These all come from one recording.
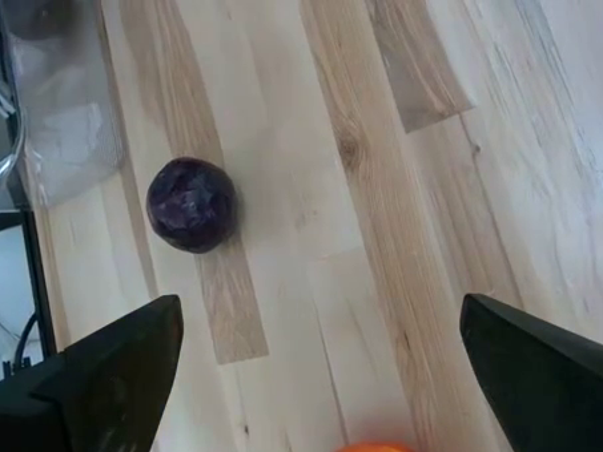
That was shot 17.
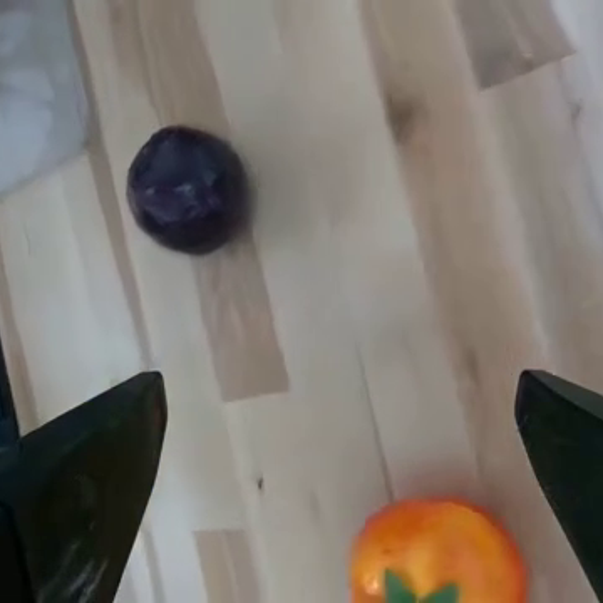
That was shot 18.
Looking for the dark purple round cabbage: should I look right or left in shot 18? left
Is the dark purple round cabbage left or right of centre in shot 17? left
